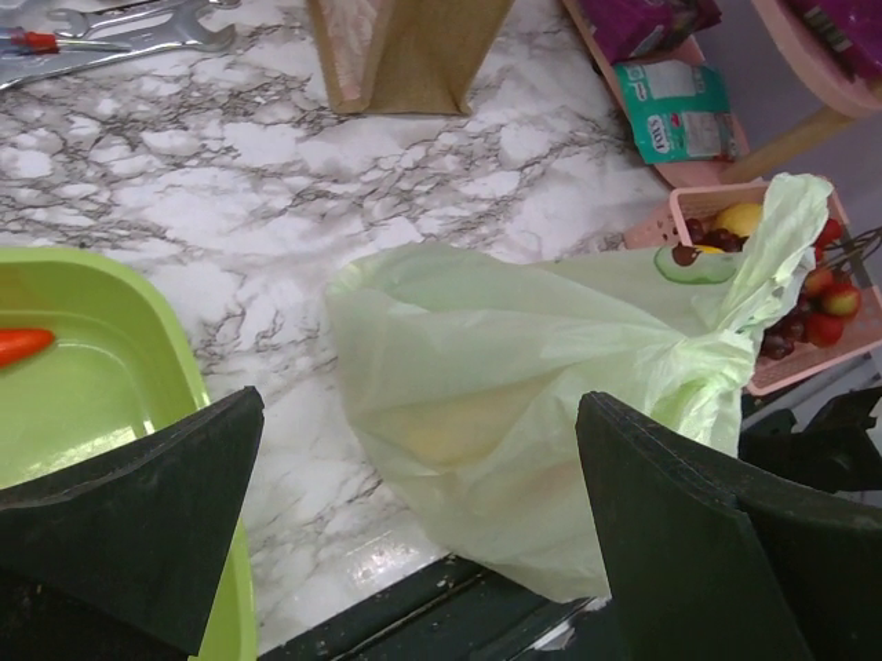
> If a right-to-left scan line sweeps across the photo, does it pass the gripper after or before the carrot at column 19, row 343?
before
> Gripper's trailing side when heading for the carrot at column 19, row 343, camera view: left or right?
right
